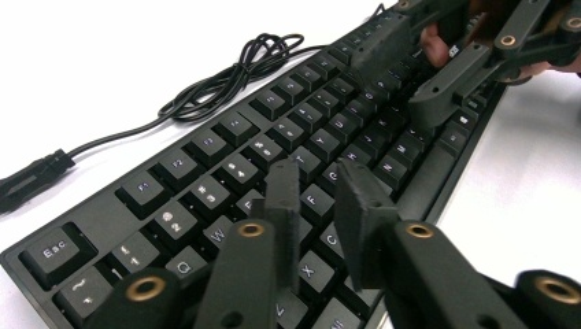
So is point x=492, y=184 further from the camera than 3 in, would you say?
yep
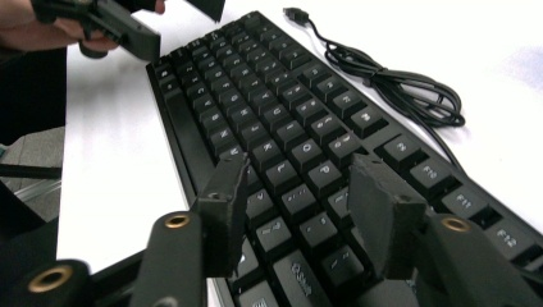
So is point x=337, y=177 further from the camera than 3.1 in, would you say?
yep
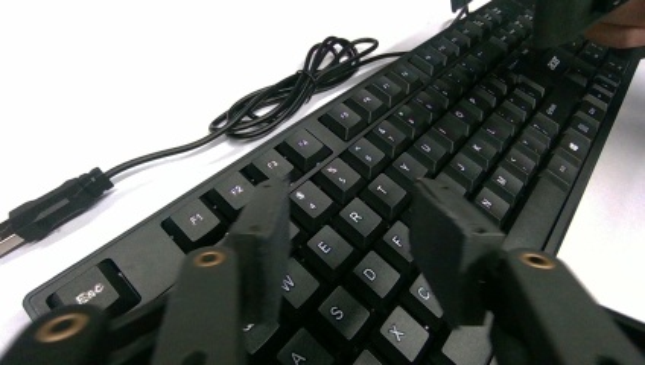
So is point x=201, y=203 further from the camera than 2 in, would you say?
yep
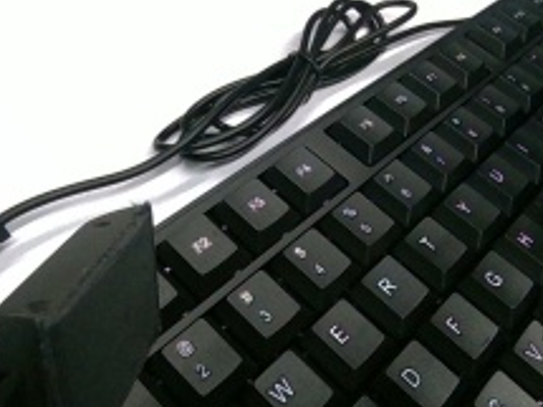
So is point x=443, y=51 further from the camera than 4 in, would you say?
yep
